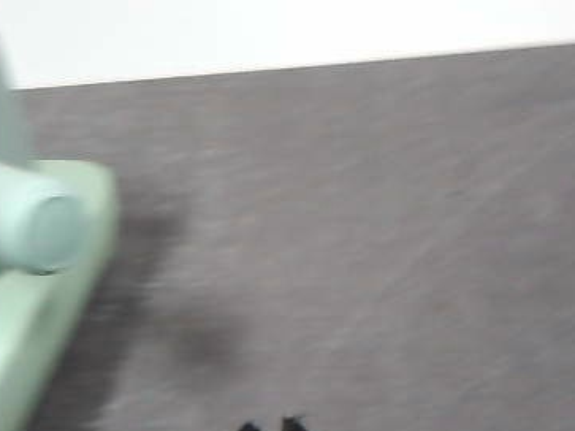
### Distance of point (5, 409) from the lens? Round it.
25 centimeters

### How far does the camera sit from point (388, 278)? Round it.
38 centimeters

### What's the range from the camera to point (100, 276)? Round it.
40 centimeters

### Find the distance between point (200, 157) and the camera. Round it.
54 centimeters

